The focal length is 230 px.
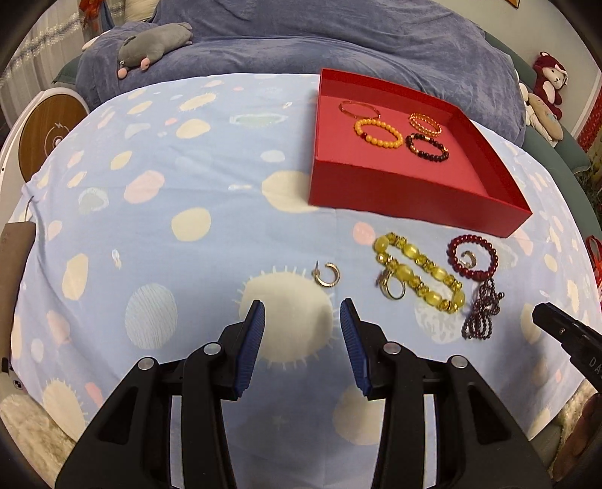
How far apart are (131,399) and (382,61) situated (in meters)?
1.054

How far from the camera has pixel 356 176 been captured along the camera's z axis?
0.511 ft

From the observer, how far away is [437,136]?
0.943 ft

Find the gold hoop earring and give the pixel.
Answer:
[327, 275]

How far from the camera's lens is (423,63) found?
0.779 meters

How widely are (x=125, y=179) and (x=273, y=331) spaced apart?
8.86 inches

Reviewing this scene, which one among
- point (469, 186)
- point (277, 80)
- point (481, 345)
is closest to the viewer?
point (481, 345)

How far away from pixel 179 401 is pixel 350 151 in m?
0.271

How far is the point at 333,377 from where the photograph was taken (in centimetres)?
12.4

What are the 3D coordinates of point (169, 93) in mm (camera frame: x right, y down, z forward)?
(-249, -284, 315)

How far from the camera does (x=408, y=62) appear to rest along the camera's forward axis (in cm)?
76.6

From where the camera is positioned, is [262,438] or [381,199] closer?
[262,438]

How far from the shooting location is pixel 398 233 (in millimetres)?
181

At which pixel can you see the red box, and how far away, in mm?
[409, 188], 158 mm

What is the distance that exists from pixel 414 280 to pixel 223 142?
23.1cm

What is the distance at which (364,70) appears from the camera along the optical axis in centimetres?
64.4

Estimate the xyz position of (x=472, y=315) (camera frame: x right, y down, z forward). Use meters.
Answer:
(0.141, 0.058, 0.147)

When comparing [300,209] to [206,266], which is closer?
[206,266]

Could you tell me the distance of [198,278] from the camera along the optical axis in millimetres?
150
